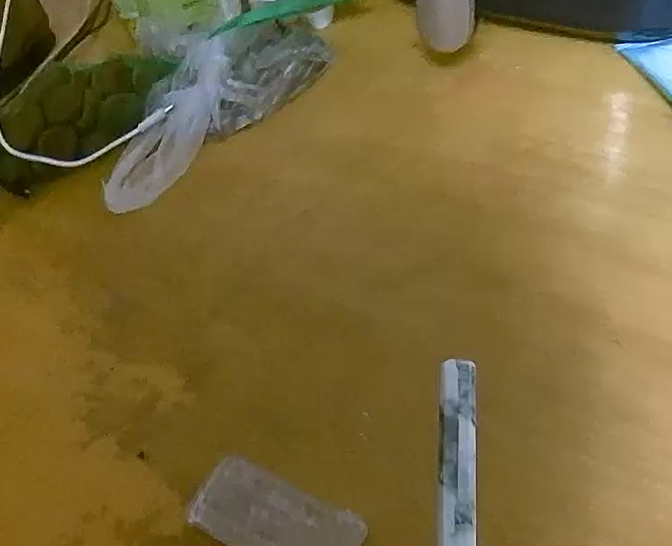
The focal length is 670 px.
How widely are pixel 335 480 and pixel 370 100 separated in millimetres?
241

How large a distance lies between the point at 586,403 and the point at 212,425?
0.158 metres

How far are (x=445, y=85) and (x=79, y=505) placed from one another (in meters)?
0.306

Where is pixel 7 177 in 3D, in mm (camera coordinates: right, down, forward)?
(-234, -77, 443)

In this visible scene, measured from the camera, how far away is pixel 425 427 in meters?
0.262

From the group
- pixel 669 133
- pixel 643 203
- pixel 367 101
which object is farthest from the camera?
pixel 367 101

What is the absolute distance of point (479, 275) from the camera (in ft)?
0.995

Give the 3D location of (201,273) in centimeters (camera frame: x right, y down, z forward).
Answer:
(-7.0, -0.2, 34.9)

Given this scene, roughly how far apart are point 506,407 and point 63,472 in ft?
0.669

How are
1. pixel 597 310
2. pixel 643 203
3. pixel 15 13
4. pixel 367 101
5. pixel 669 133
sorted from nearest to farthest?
pixel 597 310
pixel 643 203
pixel 669 133
pixel 367 101
pixel 15 13

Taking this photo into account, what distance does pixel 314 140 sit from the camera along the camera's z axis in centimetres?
39.6

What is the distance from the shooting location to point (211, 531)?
25.0 cm

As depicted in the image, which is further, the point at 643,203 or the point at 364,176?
the point at 364,176

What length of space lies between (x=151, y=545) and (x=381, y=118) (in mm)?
262

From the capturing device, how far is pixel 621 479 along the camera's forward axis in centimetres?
22.7

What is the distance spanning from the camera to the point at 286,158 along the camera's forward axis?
391mm

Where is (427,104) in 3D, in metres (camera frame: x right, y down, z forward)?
(0.051, -0.101, 0.395)

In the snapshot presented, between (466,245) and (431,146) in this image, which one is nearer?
(466,245)

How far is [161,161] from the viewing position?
40.7 cm

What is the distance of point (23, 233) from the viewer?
0.420 meters

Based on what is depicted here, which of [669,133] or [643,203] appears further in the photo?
[669,133]

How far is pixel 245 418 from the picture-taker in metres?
0.286
